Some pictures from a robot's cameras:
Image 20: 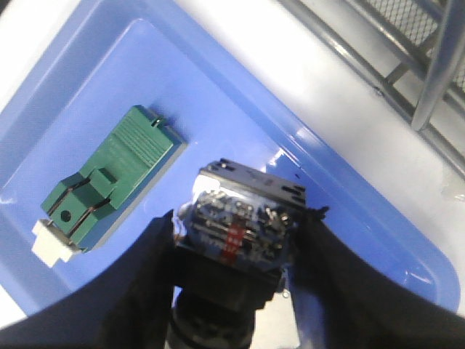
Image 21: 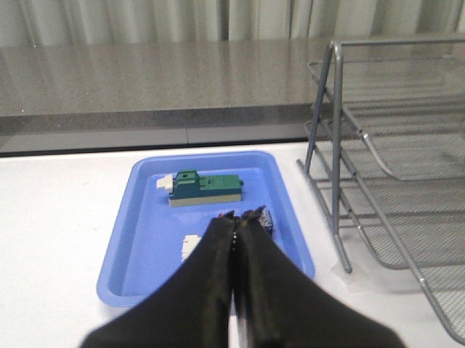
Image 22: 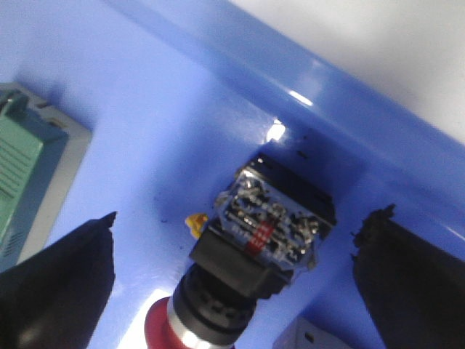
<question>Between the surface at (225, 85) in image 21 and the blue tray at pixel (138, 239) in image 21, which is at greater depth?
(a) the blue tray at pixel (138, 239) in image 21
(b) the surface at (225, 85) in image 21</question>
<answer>b</answer>
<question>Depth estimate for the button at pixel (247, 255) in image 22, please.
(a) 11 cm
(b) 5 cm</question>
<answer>a</answer>
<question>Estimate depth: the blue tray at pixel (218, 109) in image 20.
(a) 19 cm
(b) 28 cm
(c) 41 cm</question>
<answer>b</answer>
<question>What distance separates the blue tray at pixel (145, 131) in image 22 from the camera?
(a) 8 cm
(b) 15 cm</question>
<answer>b</answer>
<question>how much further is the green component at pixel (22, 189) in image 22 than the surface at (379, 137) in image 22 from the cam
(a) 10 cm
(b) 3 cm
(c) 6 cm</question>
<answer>b</answer>
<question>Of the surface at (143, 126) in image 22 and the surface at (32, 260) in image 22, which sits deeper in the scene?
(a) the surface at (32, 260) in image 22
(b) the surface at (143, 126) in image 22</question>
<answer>b</answer>
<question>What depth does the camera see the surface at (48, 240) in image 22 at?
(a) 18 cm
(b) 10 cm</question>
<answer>a</answer>
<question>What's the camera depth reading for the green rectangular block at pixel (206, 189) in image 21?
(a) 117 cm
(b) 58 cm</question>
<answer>b</answer>
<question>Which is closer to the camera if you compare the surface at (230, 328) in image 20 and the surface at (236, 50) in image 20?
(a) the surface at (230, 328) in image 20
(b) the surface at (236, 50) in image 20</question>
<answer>a</answer>
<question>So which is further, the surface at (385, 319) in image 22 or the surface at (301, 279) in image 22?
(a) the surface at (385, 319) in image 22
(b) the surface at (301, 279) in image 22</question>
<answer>b</answer>
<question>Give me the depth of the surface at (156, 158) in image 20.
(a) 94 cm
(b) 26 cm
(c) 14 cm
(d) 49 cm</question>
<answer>b</answer>
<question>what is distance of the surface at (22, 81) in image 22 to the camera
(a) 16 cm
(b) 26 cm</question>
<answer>a</answer>
